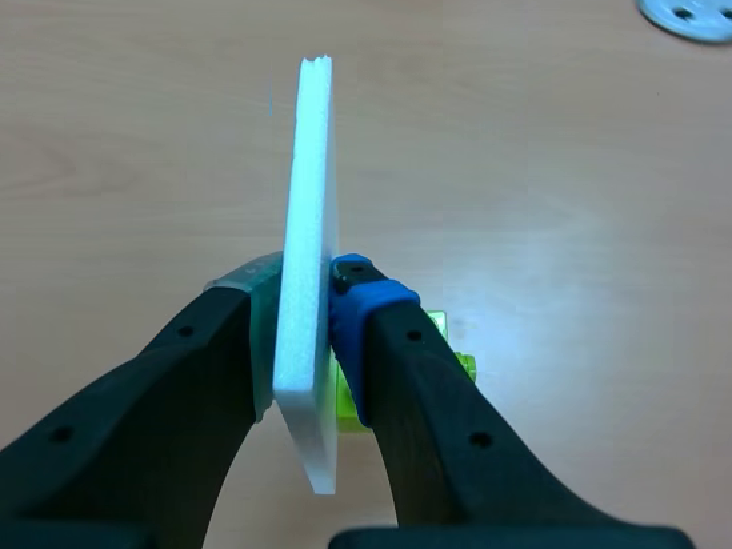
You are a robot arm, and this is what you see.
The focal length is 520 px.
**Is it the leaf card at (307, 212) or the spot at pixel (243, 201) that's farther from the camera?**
the spot at pixel (243, 201)

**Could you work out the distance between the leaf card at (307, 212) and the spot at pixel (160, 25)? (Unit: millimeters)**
289 mm

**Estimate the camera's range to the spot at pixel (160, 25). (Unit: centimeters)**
32.0 cm

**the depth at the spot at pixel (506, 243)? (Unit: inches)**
9.7 in

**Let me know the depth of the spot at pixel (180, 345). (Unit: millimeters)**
86 mm

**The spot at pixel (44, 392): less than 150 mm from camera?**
no

